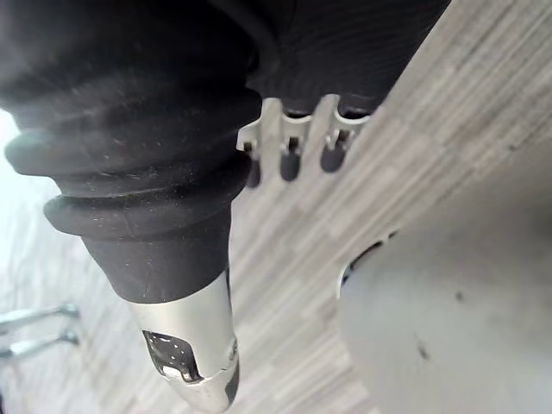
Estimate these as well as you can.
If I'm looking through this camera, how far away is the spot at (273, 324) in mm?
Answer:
Roughly 702 millimeters from the viewpoint.
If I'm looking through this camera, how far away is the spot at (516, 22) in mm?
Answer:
Roughly 407 millimeters from the viewpoint.
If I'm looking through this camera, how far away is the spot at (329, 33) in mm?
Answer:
Roughly 55 millimeters from the viewpoint.
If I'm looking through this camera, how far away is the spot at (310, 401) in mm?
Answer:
Roughly 654 millimeters from the viewpoint.
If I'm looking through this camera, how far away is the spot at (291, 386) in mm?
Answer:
Roughly 683 millimeters from the viewpoint.
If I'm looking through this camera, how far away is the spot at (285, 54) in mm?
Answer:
Roughly 64 millimeters from the viewpoint.
